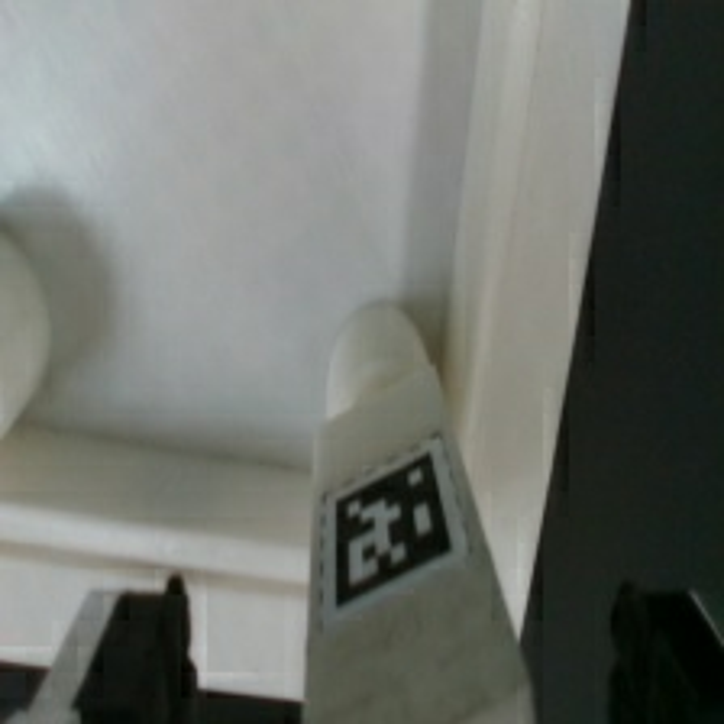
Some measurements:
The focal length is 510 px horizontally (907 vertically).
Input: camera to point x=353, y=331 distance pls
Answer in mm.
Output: Depth: 153 millimeters.
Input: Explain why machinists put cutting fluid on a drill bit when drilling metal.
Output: It cools and lubricates the bit, which helps it cut cleanly and last longer.
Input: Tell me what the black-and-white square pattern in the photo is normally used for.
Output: It is a marker that a camera can detect to identify an object and track its position.
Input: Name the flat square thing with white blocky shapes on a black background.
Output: A printed fiducial marker
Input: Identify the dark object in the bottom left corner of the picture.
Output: It looks like one of the gripper's fingers, with a black pad.
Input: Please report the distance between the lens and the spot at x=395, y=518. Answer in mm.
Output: About 97 millimeters from the camera.
